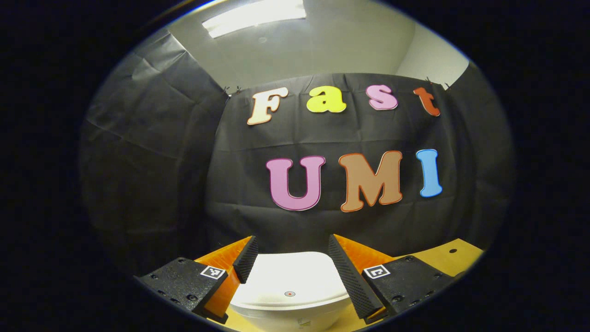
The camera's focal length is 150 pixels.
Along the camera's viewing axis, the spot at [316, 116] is 73.2 cm out.
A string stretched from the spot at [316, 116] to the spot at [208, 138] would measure 66.7 cm.
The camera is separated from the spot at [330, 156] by 65.6 cm.
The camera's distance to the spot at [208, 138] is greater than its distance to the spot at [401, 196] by 22.9 cm.
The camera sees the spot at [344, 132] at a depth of 67.1 cm.
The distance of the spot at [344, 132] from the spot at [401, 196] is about 45.9 cm.
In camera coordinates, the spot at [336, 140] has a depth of 66.8 cm.
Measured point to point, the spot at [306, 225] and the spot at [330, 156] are 38.6 cm apart.
